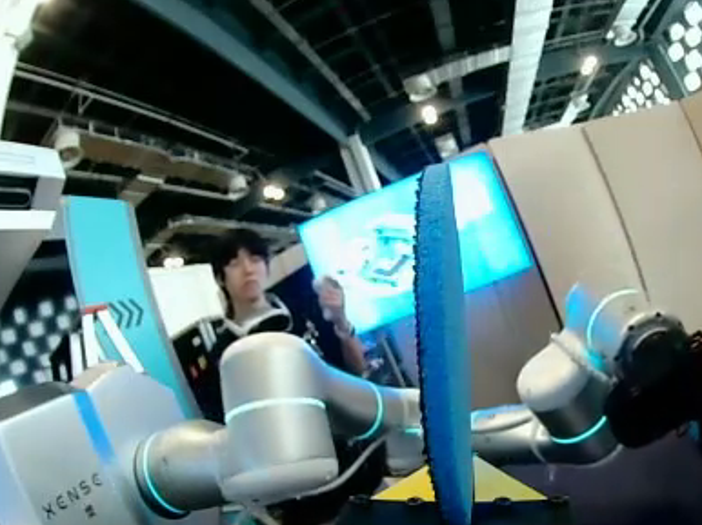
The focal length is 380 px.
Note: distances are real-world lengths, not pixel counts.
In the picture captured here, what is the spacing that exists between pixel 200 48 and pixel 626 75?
6.58 meters

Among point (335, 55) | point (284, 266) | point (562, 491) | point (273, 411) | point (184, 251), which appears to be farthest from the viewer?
point (184, 251)

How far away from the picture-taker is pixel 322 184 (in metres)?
7.07

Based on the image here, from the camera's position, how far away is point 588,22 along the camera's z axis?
422.6 cm

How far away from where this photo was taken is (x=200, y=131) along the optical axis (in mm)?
5119

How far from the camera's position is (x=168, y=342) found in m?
2.39

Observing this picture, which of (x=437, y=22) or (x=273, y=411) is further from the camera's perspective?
(x=437, y=22)

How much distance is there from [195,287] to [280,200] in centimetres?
387.7

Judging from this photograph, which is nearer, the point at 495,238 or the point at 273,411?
the point at 273,411

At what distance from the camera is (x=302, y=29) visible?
166.22 inches

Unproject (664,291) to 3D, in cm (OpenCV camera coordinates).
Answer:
(183.0, 11.5, 171.0)

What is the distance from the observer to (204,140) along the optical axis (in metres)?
5.41

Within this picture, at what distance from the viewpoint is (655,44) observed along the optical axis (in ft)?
12.77

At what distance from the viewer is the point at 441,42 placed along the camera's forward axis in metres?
4.71

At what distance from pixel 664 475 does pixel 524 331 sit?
4.475 ft

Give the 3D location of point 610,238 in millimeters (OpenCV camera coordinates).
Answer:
(1431, -179, 1801)

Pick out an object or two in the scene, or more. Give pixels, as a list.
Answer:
- insole (439, 346)

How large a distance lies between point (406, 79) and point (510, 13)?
1784 mm
